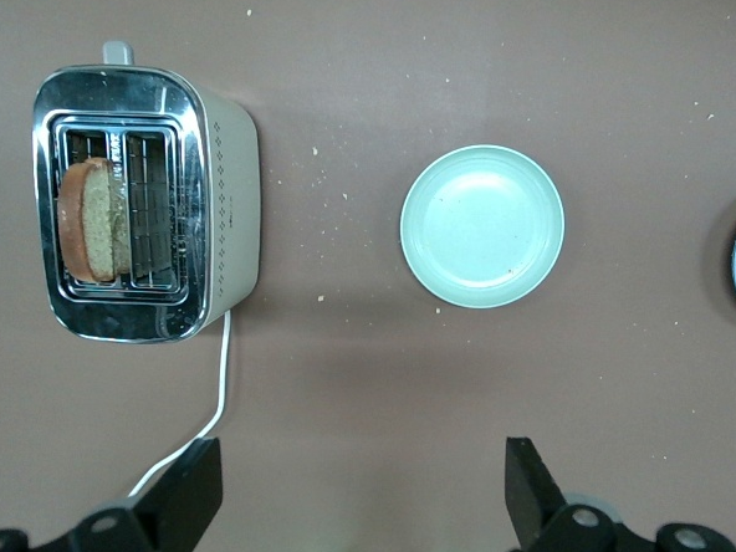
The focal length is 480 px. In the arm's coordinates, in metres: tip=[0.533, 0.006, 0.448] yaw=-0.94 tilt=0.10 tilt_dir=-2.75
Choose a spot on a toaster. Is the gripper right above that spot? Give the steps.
Toaster: pixel (180, 144)
Going straight down, the gripper lands at: (396, 246)
Gap right in the image: about -0.181 m
Gap up in the image: about 0.119 m
Image right, in the arm's axes = (cos(yaw), sin(yaw)) = (cos(-0.94), sin(-0.94)) = (0.590, -0.808)
Image up, in the arm's axes = (-sin(yaw), cos(yaw)) = (0.808, 0.590)
Move = gap right * image right + gap up * image up = -0.181 * (0.590, -0.808) + 0.119 * (0.808, 0.590) = (-0.011, 0.216) m
New position = tip + move = (0.533, 0.006) + (-0.011, 0.216) = (0.522, 0.222) m
Distance to move = sqrt((-0.011)^2 + 0.216^2) = 0.216 m
Lined up (within 0.02 m)? 0.216 >= 0.02, so no
